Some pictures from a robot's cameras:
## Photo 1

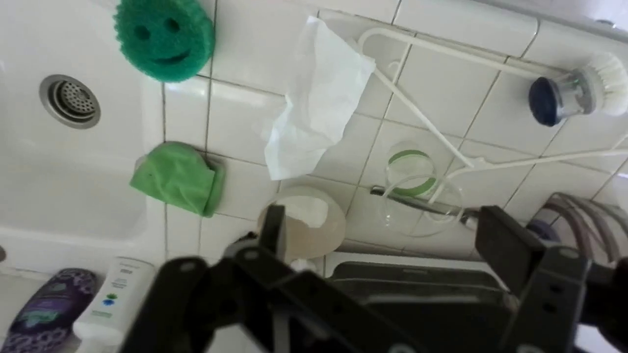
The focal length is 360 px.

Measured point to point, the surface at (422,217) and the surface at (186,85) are 0.389 m apart.
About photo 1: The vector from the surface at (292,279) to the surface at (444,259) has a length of 0.565 m.
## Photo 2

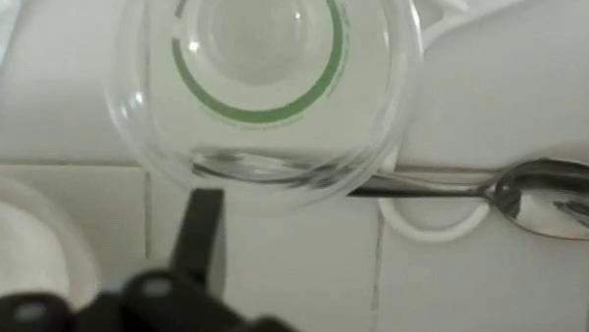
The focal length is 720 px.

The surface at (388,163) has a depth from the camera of 0.337 m.
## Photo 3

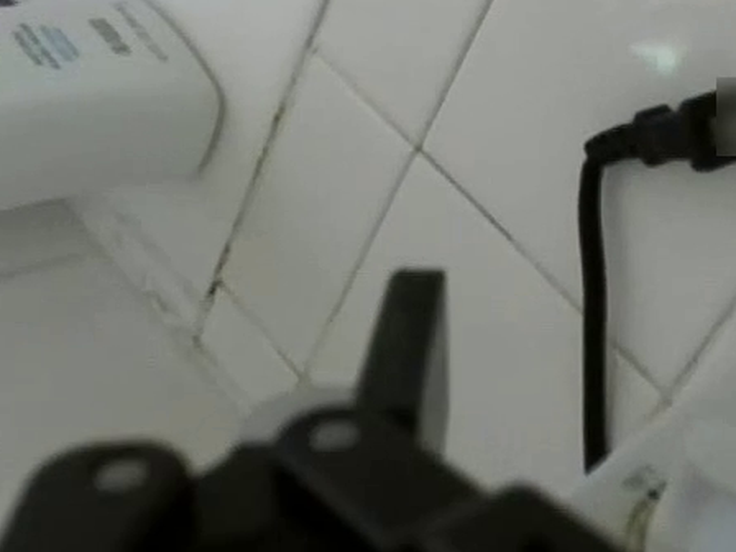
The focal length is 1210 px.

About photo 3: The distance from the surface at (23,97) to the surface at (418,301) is 0.280 m.
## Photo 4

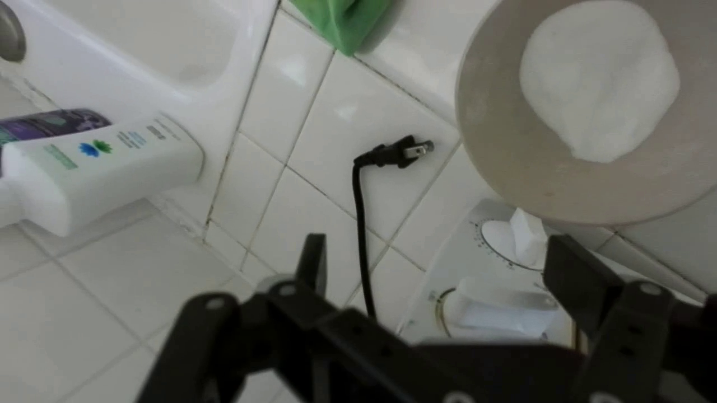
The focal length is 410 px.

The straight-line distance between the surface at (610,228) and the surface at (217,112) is 0.321 m.
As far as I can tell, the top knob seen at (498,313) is 0.148 m from the camera.
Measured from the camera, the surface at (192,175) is 0.393 m away.
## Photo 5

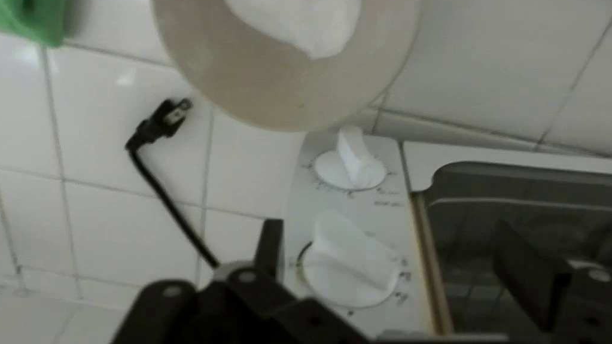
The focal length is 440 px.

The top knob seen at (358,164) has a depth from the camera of 0.231 m.
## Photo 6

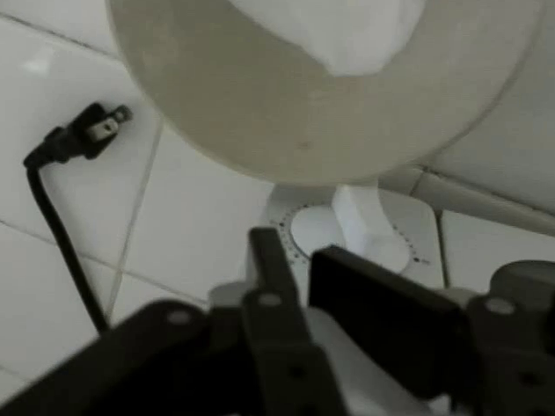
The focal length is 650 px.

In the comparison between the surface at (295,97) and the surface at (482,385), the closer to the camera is the surface at (482,385).
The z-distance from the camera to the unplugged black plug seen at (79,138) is 0.264 m.
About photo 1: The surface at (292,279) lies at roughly 0.095 m from the camera.
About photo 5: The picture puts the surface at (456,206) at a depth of 0.263 m.
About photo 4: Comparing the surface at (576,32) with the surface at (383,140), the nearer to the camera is the surface at (576,32).
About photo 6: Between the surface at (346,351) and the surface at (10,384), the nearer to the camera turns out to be the surface at (346,351).
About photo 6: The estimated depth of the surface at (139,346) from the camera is 0.109 m.
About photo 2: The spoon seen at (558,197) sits 0.333 m from the camera.
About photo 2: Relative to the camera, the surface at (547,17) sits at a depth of 0.326 m.
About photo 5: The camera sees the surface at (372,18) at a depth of 0.236 m.
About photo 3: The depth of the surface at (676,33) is 0.304 m.
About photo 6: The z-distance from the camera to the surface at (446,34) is 0.219 m.
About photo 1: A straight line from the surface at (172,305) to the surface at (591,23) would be 0.504 m long.
